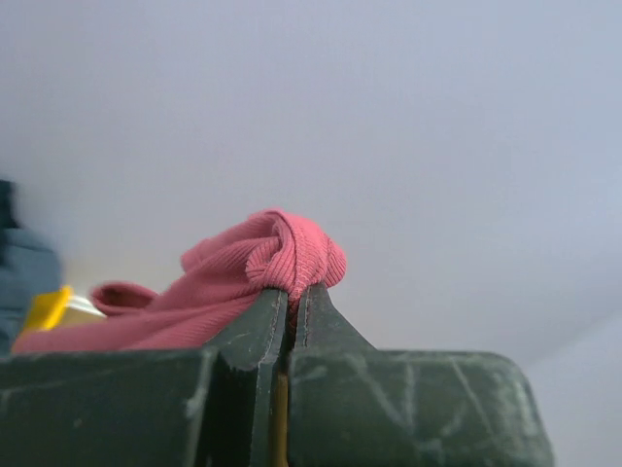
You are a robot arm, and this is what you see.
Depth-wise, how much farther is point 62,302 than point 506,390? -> About 53.5 cm
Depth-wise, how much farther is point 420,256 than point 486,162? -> About 11.1 cm
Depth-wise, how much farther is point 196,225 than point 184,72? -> About 14.3 cm
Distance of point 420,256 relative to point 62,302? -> About 55.3 cm
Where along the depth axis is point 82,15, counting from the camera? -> About 36.5 cm
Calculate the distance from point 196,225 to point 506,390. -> About 54.9 cm
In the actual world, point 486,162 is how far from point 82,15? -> About 48.4 cm
